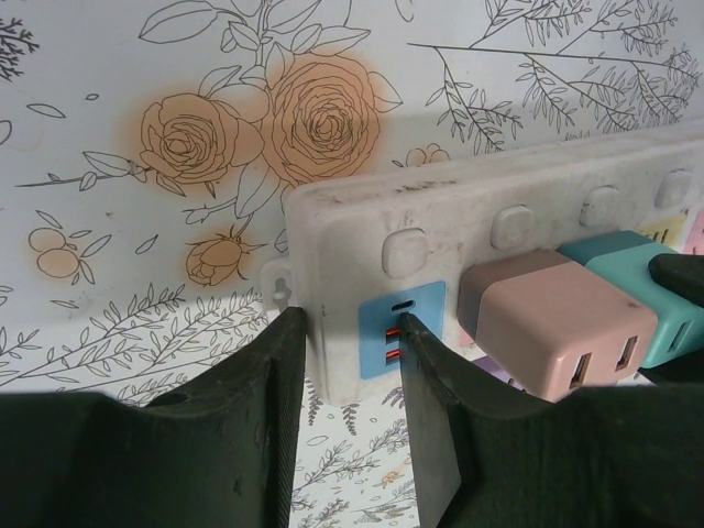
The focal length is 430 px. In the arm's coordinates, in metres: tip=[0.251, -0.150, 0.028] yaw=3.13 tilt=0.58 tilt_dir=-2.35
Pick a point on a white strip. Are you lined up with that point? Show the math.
White strip: at (461, 198)
Spot straight below the gripper: (351, 319)
Offset right in the image ≈ 0.034 m
Offset up in the image ≈ 0.041 m
Image right, in the arm's axes = (cos(yaw), sin(yaw)) = (cos(3.13), sin(3.13)) = (-1.000, 0.012)
Image up, in the arm's axes = (-sin(yaw), cos(yaw)) = (-0.012, -1.000)
Move = offset right · image right + offset up · image up = 0.034 · (-1.000, 0.012) + 0.041 · (-0.012, -1.000) = (-0.034, -0.041) m
Goal = tip + move = (0.251, -0.150) + (-0.034, -0.041) = (0.217, -0.191) m
Distance to move = √((-0.034)² + (-0.041)²) = 0.053 m
Lined up (within 0.02 m)? 0.053 ≥ 0.02, so no
